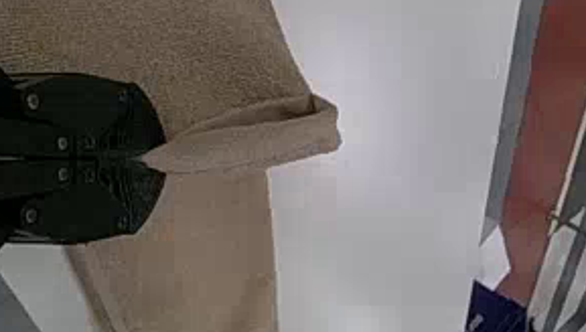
### Answer this for the image: the spot at pixel <191, 25> closer to the camera than the towel at <217, 272>? (Y/N)
Y

### Answer this for the image: the spot at pixel <252, 27> closer to the camera than the spot at pixel <142, 310>? (Y/N)
Y

### Answer this for the image: the spot at pixel <507, 61> closer to the camera than the spot at pixel <136, 13>? (Y/N)
N

### Answer this for the image: the spot at pixel <560, 268> closer to the camera than the spot at pixel <264, 247>? (Y/N)
N

